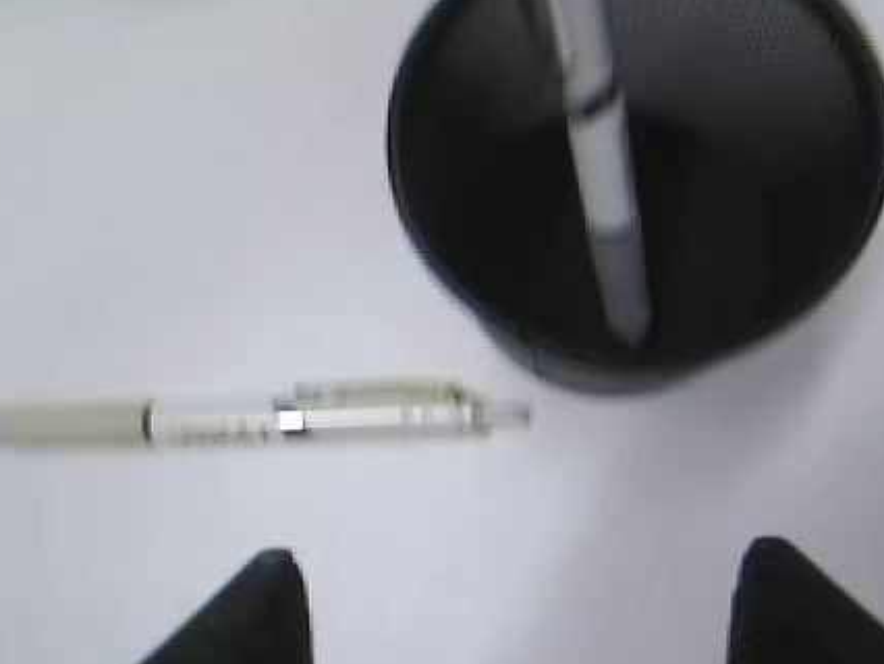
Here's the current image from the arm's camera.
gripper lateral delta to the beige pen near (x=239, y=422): Left by 70 millimeters.
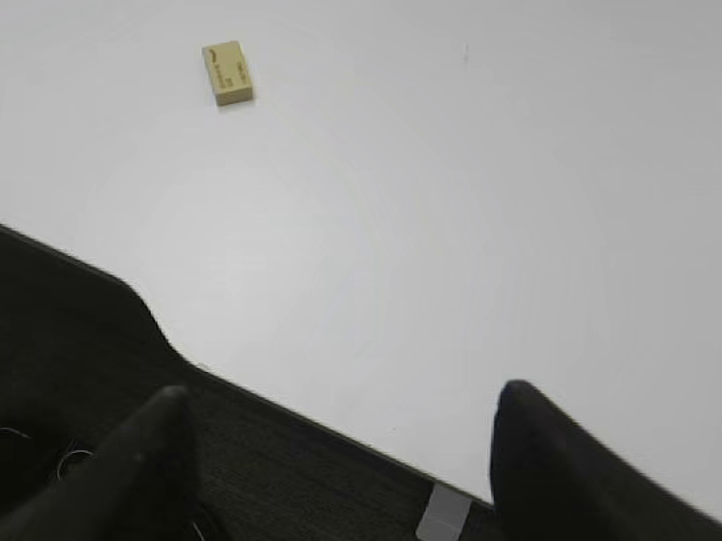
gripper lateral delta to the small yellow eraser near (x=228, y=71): Left by 61 millimeters.
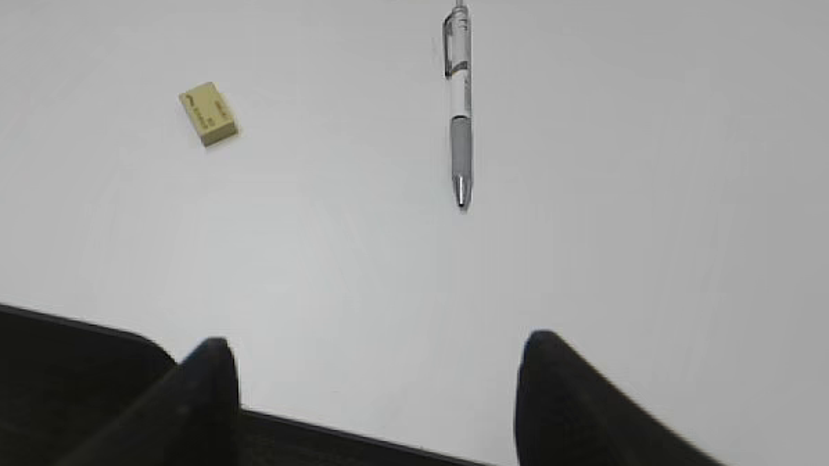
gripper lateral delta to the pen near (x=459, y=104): Right by 50 millimeters.
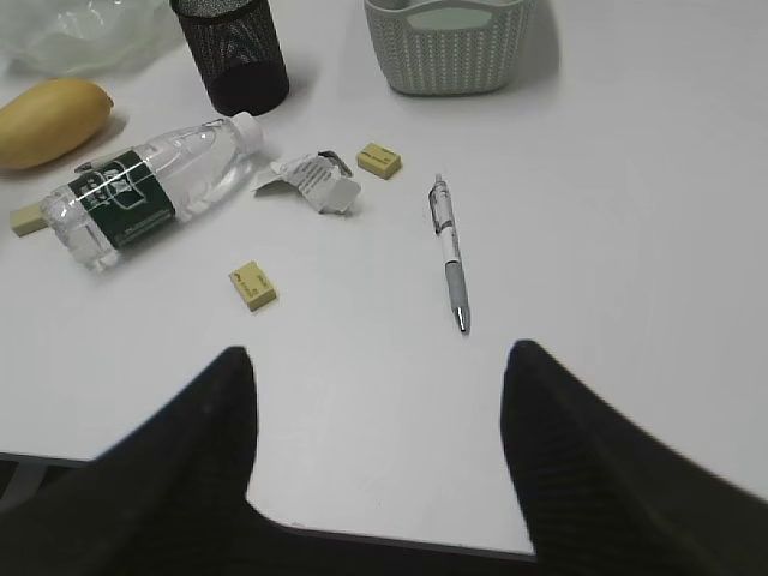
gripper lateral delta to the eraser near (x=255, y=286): Left by 85 millimeters.
